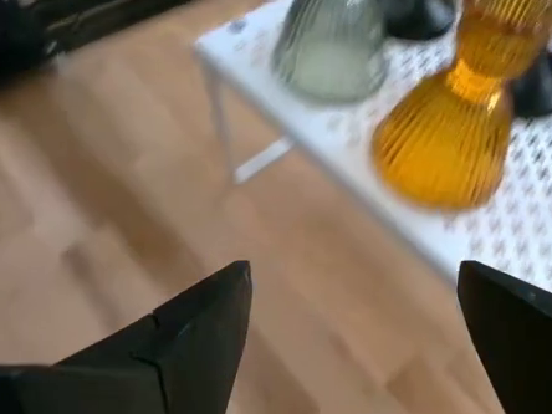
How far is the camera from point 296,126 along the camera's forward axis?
21.9 cm

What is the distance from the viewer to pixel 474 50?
0.148 metres

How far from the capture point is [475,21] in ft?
0.467

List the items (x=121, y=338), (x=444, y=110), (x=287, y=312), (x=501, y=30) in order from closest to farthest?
(x=121, y=338)
(x=501, y=30)
(x=444, y=110)
(x=287, y=312)

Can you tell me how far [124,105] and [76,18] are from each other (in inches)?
5.57

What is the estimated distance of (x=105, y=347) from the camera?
6.5 cm

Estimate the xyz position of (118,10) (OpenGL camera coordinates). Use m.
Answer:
(-0.187, 0.236, -0.508)

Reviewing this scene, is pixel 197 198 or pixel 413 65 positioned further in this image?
pixel 197 198

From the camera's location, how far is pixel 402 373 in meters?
0.298

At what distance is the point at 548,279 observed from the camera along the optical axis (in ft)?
0.555

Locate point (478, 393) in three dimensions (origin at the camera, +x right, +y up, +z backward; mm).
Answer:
(153, -142, -288)

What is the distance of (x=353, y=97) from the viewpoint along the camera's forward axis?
0.225 m

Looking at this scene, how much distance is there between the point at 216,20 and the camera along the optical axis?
513mm

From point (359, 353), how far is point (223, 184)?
0.640ft

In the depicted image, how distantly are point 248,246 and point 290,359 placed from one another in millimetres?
102

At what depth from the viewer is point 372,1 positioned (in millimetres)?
205

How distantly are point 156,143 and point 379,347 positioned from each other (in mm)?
285

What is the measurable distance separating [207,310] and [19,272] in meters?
0.339

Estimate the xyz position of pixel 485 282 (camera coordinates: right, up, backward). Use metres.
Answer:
(0.048, -0.017, -0.087)

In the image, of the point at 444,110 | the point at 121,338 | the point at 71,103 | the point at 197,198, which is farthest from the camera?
the point at 71,103

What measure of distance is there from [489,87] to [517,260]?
0.262 feet

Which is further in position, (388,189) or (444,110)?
(388,189)

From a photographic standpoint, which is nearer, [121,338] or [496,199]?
[121,338]
